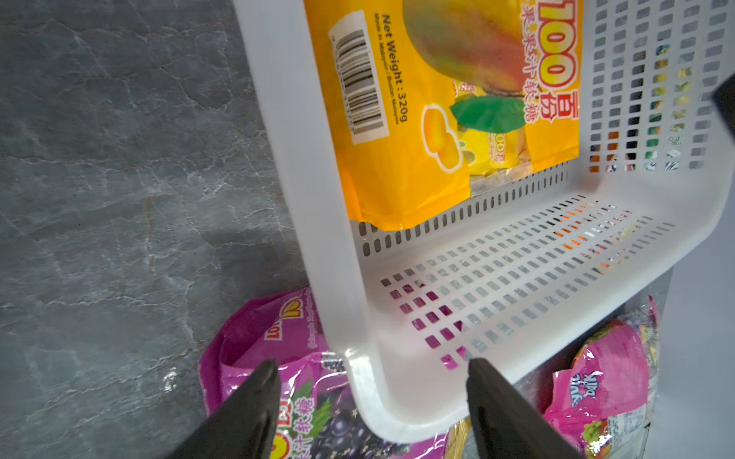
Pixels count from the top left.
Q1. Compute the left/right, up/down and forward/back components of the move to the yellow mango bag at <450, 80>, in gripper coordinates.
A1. right by 4.5 centimeters / up by 9.1 centimeters / forward by 10.1 centimeters

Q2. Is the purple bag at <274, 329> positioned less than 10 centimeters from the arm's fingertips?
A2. yes

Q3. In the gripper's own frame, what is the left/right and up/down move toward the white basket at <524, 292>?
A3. right by 10.5 centimeters / down by 2.9 centimeters

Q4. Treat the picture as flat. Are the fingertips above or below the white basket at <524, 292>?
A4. below

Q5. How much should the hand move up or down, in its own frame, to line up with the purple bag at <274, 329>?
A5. down by 2.6 centimeters

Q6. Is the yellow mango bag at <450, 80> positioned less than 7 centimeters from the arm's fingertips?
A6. no

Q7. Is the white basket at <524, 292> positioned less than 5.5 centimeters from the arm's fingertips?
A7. no

